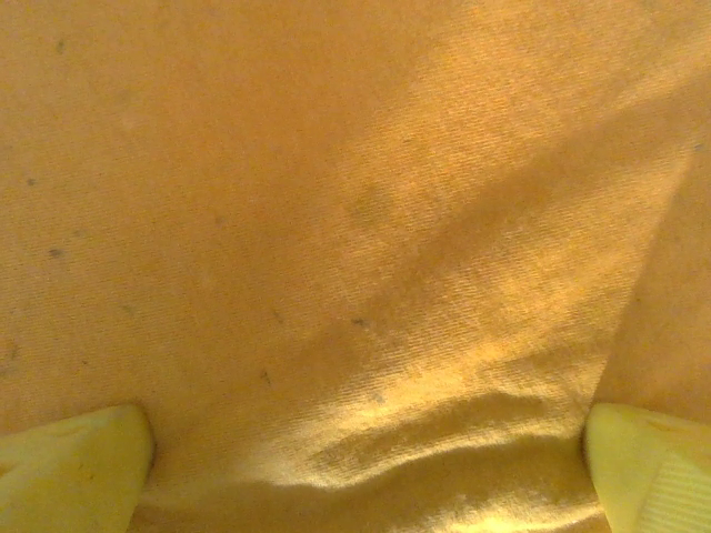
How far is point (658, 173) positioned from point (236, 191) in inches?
3.31

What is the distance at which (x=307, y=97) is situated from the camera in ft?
0.275

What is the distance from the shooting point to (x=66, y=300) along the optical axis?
9.0 centimetres

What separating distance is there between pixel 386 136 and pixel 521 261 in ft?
0.122

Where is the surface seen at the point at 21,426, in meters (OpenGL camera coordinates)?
(-0.072, -0.035, -0.093)

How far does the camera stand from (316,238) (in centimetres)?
8.7

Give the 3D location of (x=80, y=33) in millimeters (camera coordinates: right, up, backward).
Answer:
(-53, 45, -83)

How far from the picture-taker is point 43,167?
3.40 inches

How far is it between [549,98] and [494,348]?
51 mm

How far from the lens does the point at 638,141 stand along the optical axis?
0.280 feet

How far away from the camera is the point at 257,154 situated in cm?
8.5

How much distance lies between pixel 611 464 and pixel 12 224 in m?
0.128

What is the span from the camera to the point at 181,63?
0.273 ft

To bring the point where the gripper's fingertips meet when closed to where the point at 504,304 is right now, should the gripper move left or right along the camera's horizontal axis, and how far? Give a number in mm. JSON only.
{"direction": "right", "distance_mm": 29}

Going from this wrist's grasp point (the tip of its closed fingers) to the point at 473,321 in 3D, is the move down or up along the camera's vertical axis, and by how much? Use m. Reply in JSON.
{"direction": "up", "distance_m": 0.023}

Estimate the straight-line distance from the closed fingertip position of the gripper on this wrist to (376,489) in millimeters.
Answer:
14

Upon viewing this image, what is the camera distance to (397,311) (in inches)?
3.50

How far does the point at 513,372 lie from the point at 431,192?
0.041 m

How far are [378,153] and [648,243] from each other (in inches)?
2.27

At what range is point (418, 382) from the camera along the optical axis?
0.298ft

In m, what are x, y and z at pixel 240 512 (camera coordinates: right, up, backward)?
(-0.026, -0.055, -0.096)

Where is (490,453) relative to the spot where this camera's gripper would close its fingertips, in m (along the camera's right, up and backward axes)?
(0.027, -0.006, 0.000)
